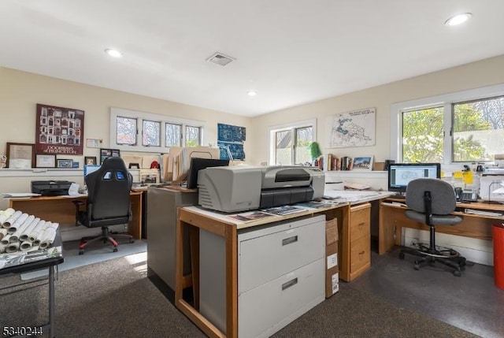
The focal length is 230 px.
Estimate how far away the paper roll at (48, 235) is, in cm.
129.4
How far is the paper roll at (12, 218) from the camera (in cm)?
136.5
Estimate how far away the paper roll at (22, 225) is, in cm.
140.8
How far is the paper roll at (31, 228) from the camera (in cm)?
131.9
